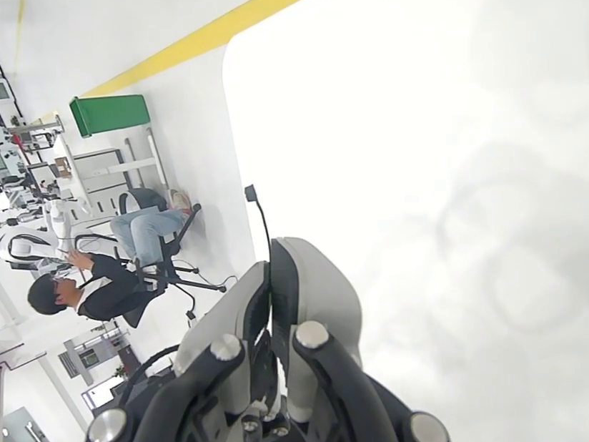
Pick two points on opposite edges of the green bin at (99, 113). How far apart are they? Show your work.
Real size ~ 47.6 cm
Opposite edges: (74, 118), (144, 103)
Size in the image = sqrt((144 - 74)**2 + (118 - 103)**2) = 72 px
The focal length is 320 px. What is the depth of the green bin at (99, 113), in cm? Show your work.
Depth = focal length * real size / size in the image = 320 * 47.6 / 72 = 211.6 cm
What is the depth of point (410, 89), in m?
0.237
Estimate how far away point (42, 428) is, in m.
5.738
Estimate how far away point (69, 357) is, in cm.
570.9
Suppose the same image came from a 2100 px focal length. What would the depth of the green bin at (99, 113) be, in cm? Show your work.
Depth = focal length * real size / size in the image = 2100 * 47.6 / 72 = 1388.3 cm
